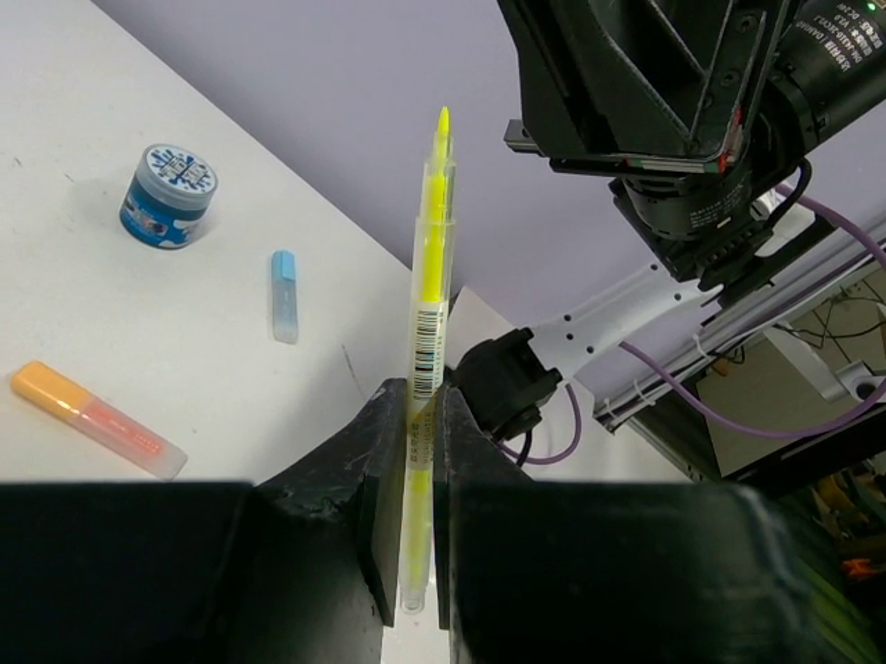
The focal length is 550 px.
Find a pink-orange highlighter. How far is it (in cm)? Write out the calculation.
Location: (38, 383)
Endpoints: (89, 436), (108, 404)
Apparent size = √((108 - 89)² + (436 - 404)²) = 37 px
True size ≈ 2.3 cm
Depth = focal length · true size / apparent size = 550 · 2.3 / 37 = 34.2 cm
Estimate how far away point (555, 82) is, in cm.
14.5
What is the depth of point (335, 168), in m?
0.75
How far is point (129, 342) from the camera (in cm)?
42.1
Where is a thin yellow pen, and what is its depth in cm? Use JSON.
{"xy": [435, 224], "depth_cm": 13.3}
